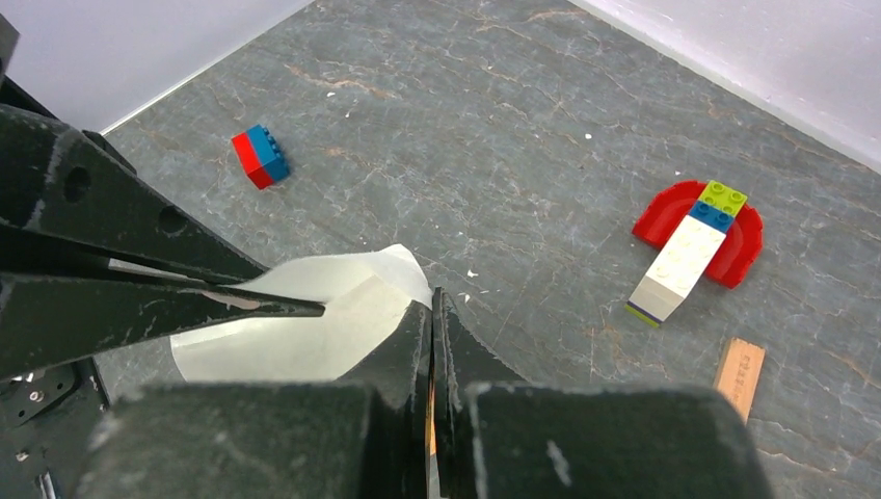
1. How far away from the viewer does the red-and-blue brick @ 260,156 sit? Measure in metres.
0.507 m or so.
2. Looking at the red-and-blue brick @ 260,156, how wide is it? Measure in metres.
Looks like 0.047 m.
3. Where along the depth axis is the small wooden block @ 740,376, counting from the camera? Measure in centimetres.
The depth is 35.0 cm.
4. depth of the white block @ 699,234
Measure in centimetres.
34.0 cm, roughly.
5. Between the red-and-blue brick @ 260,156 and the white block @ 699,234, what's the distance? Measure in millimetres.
Best guess: 444 mm.
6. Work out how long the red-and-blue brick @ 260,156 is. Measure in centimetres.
My estimate is 7.0 cm.
